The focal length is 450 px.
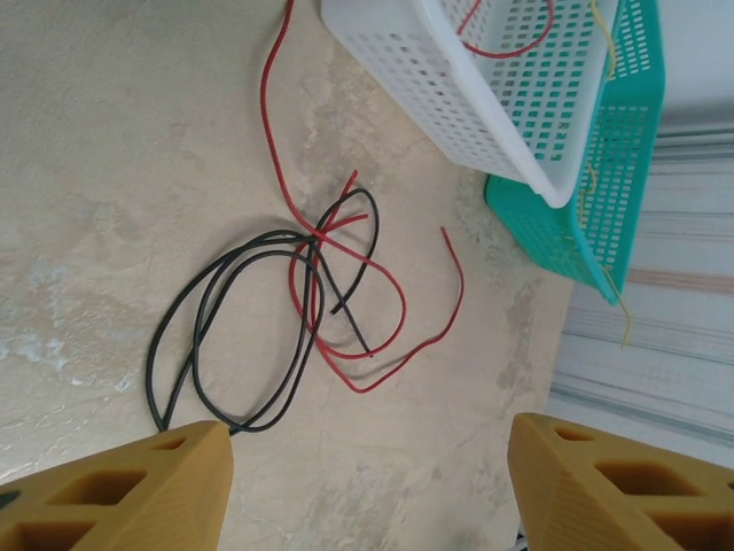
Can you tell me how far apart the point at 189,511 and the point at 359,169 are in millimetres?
282

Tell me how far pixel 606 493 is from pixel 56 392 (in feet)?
0.725

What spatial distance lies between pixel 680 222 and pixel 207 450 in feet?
2.907

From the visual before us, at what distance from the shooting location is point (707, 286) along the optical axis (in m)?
0.703

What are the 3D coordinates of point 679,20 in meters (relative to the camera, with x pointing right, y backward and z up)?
(0.453, -0.632, 0.360)

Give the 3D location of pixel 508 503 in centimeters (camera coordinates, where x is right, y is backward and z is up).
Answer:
(21.5, -65.1, -33.9)

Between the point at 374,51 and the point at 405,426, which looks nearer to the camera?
the point at 374,51

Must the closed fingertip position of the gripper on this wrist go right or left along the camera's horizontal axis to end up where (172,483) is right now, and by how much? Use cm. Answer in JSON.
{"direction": "left", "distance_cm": 3.0}

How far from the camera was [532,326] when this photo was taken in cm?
63.8

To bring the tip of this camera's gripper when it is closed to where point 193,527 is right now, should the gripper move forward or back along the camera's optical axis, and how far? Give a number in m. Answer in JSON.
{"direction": "back", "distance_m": 0.018}

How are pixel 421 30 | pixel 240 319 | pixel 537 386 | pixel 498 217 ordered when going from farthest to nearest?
pixel 537 386 → pixel 498 217 → pixel 240 319 → pixel 421 30

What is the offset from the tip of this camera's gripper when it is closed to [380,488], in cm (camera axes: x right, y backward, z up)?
(1.5, -30.5, -15.9)

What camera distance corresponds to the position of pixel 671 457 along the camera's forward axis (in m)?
0.070

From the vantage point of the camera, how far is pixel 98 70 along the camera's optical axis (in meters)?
0.196

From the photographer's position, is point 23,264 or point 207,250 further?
point 207,250

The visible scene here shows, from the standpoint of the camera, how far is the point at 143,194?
21.8 centimetres

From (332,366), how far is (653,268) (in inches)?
26.64

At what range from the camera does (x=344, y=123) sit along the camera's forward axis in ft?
1.028

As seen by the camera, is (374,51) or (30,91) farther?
(374,51)

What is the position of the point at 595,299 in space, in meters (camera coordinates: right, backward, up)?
(0.418, -0.795, -0.047)

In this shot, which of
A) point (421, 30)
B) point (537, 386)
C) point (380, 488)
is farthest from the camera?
point (537, 386)

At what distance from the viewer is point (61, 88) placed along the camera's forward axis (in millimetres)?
187

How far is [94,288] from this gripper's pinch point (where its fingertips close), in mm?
170

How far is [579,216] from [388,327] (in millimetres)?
387

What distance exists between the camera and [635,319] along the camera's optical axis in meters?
0.749

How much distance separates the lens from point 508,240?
0.542m

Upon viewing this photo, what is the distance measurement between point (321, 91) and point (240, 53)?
0.205 ft
